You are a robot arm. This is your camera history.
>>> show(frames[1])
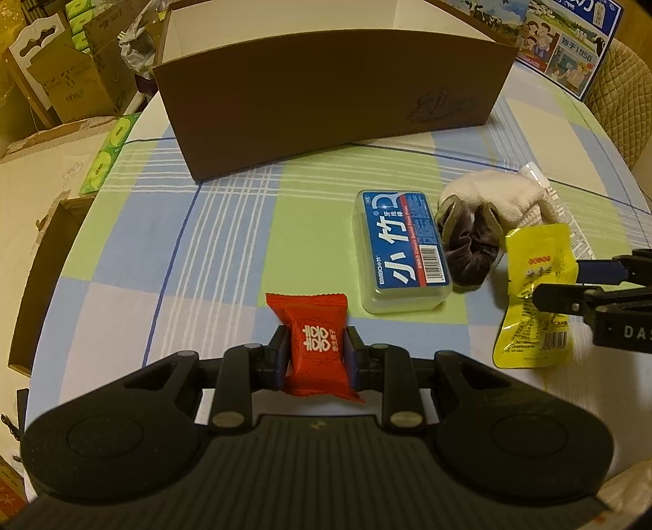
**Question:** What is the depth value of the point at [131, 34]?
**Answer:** approximately 63.7 centimeters

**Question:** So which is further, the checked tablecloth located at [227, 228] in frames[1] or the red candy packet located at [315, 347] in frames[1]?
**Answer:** the checked tablecloth

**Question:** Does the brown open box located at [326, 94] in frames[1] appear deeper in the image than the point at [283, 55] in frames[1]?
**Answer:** yes

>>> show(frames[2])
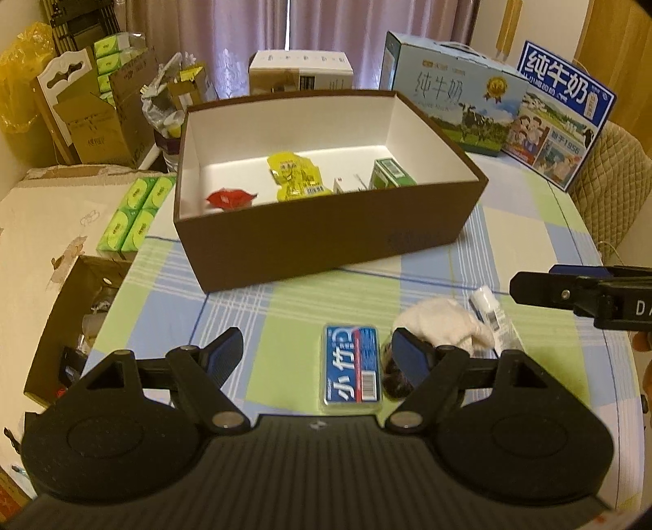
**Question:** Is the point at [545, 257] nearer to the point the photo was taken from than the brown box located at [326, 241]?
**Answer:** no

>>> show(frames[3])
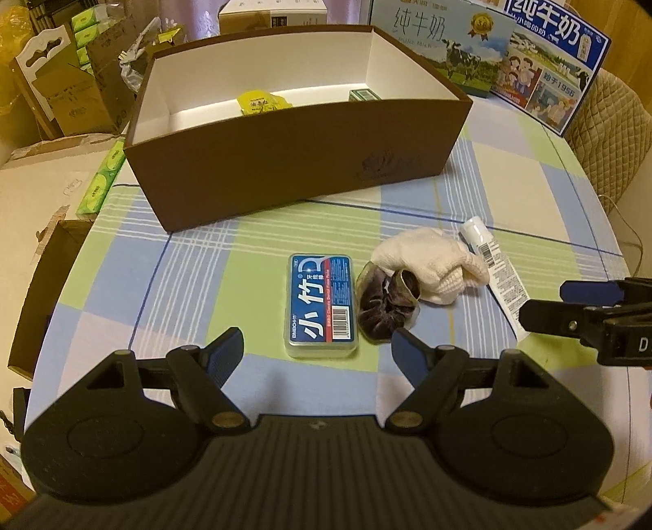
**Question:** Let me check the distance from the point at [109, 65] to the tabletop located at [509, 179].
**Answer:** approximately 121.6 centimeters

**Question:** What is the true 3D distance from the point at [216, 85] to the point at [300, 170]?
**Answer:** approximately 25.3 centimeters

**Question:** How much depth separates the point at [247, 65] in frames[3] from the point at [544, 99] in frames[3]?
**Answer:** approximately 5.9 centimeters

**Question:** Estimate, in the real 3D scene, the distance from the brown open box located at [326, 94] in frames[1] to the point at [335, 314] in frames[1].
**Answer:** approximately 17.1 centimeters

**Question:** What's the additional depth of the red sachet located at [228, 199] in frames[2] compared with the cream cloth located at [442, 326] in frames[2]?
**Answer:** approximately 11.7 centimeters

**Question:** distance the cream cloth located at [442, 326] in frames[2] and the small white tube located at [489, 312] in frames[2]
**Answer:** approximately 9.3 centimeters

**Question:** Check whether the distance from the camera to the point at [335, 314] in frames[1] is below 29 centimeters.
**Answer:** yes

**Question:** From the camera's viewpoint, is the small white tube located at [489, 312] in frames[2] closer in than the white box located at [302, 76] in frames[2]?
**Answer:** yes

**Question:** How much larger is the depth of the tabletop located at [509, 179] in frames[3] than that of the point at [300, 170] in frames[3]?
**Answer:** approximately 8.9 centimeters

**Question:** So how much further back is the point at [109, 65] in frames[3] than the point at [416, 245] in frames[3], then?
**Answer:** approximately 46.0 centimeters

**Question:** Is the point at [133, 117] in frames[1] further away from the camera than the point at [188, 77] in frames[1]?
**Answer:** yes

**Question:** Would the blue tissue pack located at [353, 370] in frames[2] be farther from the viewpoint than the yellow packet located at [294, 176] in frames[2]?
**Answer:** no

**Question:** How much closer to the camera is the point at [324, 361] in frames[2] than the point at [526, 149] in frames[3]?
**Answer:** 15.9 centimeters

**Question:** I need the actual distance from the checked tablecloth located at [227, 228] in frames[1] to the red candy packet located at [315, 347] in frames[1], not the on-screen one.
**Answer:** approximately 13.3 centimeters

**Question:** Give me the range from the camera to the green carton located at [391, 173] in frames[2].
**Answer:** approximately 39.2 centimeters

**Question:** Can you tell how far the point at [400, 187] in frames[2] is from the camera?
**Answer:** approximately 28.0 centimeters

